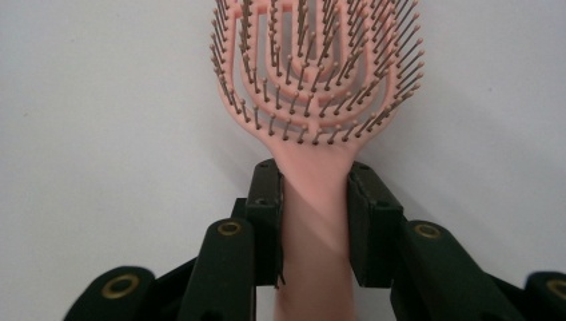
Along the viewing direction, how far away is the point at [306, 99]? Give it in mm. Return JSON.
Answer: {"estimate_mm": 88}
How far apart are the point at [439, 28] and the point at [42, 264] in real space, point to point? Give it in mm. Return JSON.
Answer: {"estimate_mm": 222}
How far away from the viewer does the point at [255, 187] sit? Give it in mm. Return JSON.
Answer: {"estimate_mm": 81}
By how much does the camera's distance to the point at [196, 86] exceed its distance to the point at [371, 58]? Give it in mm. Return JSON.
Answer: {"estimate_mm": 62}
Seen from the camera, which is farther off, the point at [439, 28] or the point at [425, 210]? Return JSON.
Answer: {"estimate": "point at [439, 28]"}
